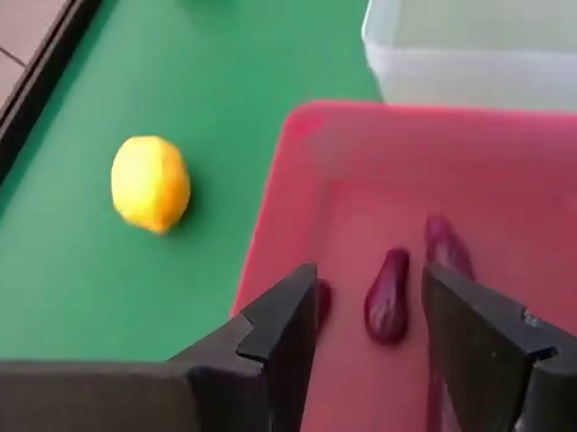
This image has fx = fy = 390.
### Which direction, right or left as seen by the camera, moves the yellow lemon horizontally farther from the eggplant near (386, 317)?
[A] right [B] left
[B] left

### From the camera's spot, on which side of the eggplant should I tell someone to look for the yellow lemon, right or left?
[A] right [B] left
[B] left

